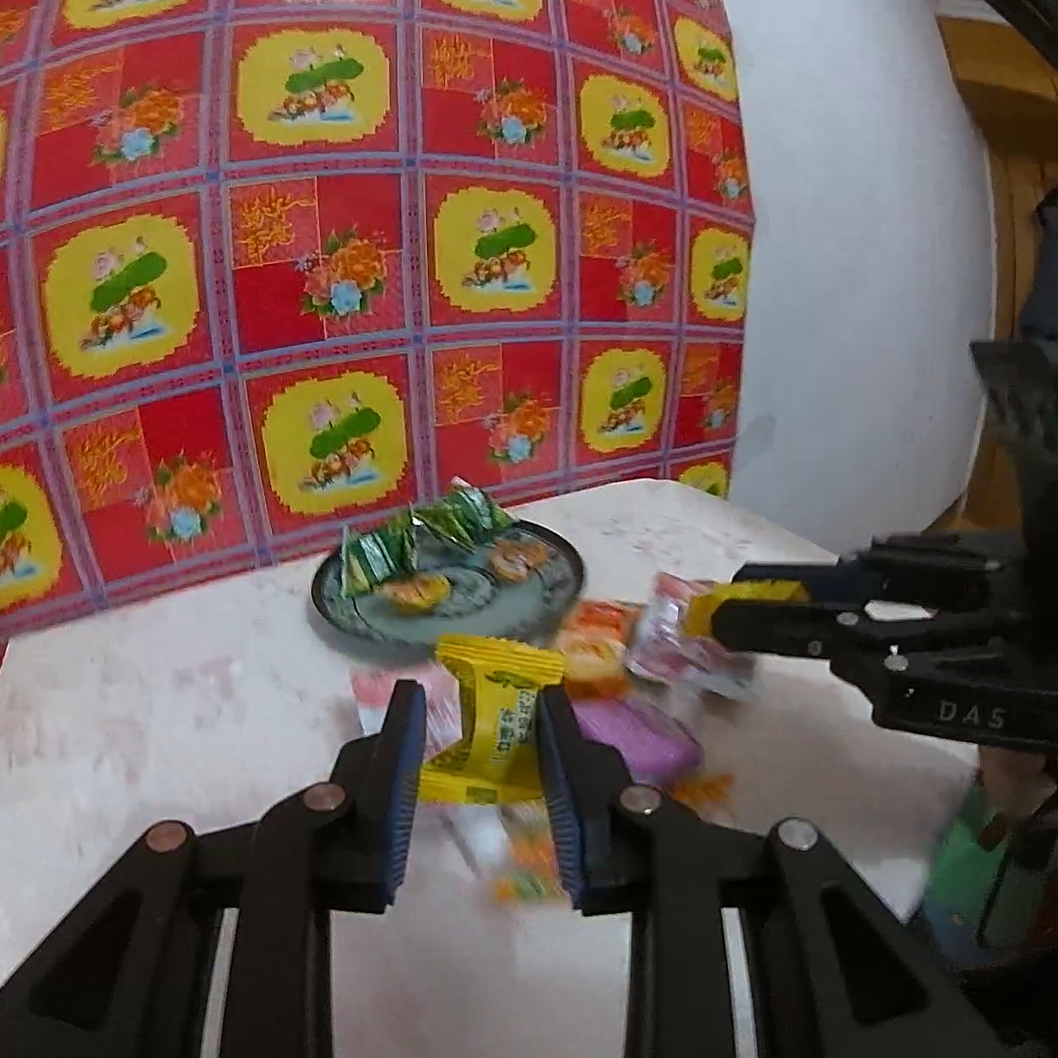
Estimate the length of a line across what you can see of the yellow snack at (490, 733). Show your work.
Physical size ≈ 4.0 cm
Edge pixels: (482, 803), (502, 639)
Size in the image = √((502 − 482)² + (803 − 639)²) = 165 px
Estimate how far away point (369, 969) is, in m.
0.14
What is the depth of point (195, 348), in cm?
30.8
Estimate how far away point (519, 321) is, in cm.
41.5
